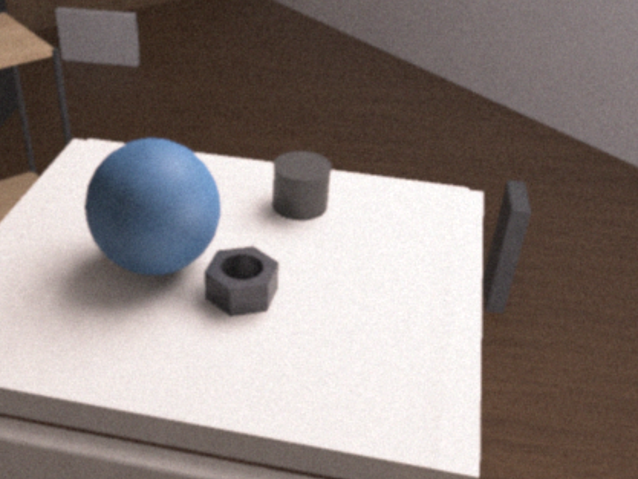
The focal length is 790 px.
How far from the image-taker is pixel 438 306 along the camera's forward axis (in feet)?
1.290

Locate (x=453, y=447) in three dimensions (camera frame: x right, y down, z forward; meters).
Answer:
(0.054, 0.084, 0.319)

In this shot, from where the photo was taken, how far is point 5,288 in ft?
1.254

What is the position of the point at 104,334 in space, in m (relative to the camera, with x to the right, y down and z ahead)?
(-0.099, 0.044, 0.360)

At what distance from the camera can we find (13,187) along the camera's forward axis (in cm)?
149.2

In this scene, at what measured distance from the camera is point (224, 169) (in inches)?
19.32

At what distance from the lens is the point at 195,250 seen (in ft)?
1.236

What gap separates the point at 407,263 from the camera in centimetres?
42.1

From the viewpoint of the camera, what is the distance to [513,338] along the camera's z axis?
2.199 meters

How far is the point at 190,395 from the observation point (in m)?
0.332

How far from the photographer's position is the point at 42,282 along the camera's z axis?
38.8cm
